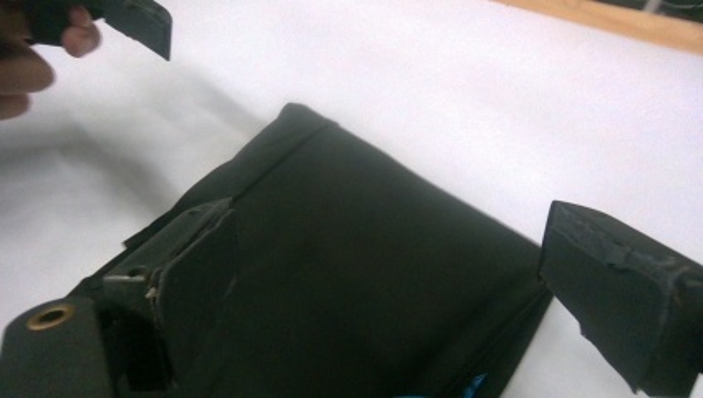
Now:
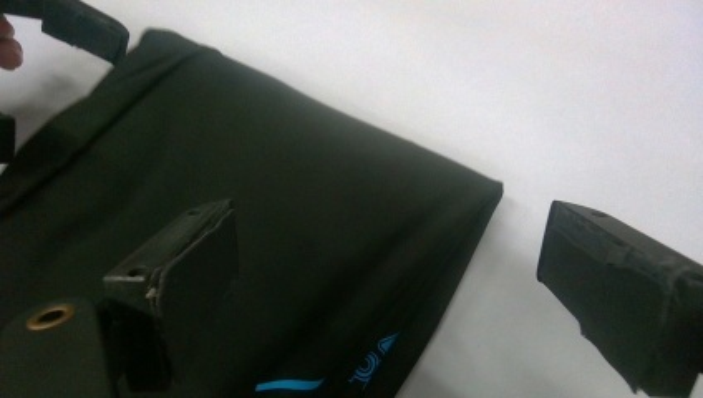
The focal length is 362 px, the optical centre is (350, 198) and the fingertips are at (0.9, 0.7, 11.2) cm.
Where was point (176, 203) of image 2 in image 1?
[304, 258]
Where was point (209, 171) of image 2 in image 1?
[333, 226]
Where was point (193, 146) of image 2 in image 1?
[319, 204]
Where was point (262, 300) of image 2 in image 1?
[378, 337]
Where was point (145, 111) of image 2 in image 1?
[281, 171]
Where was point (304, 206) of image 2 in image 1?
[410, 264]
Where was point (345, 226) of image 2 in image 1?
[444, 284]
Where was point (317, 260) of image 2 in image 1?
[421, 310]
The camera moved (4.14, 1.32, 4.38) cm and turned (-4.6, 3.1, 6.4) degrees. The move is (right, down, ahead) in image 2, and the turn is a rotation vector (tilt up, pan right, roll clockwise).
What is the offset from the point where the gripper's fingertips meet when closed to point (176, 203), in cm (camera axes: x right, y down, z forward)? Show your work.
Same point in image 1: (304, 258)
Lens distortion: small
Without the rotation = (304, 258) rotated by (4.6, -3.1, -6.4) degrees = (290, 235)
Disparity in x = 290 − 176 = 114 px
Pixels from centre = 290 − 350 = -60 px
Depth = (focal length × move right − pixels from centre × move ahead) ÷ disparity = (362 × 4.14 − (-60) × 4.38) ÷ 114 = (1498.68 − (-262.8)) ÷ 114 = 1761.48 ÷ 114 = 15.5 cm
Right of the camera = (x − centre x) × depth ÷ focal length = (176 − 350) × 15.5 ÷ 362 = -7.5 cm
Down from the camera = (y − centre y) × depth ÷ focal length = (203 − 198) × 15.5 ÷ 362 = 0.2 cm
From the fingertips = (right, down, depth) − fingertips = (-7.5, 0.2, 15.5) − (0.9, 0.7, 11.2) = (-8.4, -0.5, 4.3) cm
Between the fingers? no
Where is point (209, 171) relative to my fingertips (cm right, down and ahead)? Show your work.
Same point in image 1: (333, 226)
Lens distortion: small
Without the rotation = (333, 226) rotated by (4.6, -3.1, -6.4) degrees = (315, 200)
Disparity in x = 315 − 209 = 106 px
Pixels from centre = 315 − 350 = -35 px
Depth = (focal length × move right − pixels from centre × move ahead) ÷ disparity = (362 × 4.14 − (-35) × 4.38) ÷ 106 = (1498.68 − (-153.3)) ÷ 106 = 1651.98 ÷ 106 = 15.6 cm
Right of the camera = (x − centre x) × depth ÷ focal length = (209 − 350) × 15.6 ÷ 362 = -6.1 cm
Down from the camera = (y − centre y) × depth ÷ focal length = (171 − 198) × 15.6 ÷ 362 = -1.2 cm
From the fingertips = (right, down, depth) − fingertips = (-6.1, -1.2, 15.6) − (0.9, 0.7, 11.2) = (-7.0, -1.9, 4.4) cm
Between the fingers? no
